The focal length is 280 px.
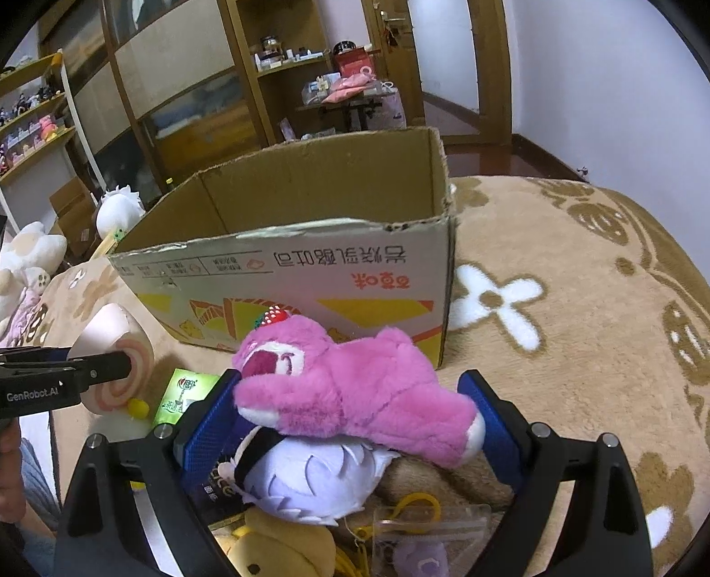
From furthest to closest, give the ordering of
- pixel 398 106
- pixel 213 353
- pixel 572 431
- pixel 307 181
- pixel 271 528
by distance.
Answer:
pixel 398 106 > pixel 307 181 > pixel 213 353 > pixel 572 431 > pixel 271 528

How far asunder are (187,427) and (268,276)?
7.9 centimetres

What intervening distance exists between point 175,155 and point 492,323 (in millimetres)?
1647

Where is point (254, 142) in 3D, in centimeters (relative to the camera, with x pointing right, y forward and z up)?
(-48.3, 116.2, 71.1)

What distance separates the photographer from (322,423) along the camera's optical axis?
9.1cm

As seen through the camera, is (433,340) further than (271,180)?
No

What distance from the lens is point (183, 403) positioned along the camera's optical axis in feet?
0.490

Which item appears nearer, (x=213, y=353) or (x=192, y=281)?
(x=192, y=281)

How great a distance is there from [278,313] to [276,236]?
1.62 inches

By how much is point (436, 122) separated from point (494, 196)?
5.601 feet

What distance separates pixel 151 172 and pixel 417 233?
1821 millimetres

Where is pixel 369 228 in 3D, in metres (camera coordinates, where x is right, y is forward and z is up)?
(0.005, 0.099, 0.022)

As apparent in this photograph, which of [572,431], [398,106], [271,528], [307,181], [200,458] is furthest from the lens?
[398,106]

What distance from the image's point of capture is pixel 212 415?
7.6 centimetres

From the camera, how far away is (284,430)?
9.0cm

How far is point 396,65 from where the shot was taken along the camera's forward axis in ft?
4.205

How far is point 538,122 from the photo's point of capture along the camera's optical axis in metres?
1.245

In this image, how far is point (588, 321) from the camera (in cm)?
15.3

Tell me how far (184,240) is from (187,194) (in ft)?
0.159

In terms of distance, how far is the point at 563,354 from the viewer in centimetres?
14.6

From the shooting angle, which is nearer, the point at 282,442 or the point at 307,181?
the point at 282,442

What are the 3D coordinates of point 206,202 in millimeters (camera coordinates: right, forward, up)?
(-162, 265, 95)

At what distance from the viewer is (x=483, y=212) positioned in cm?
27.2
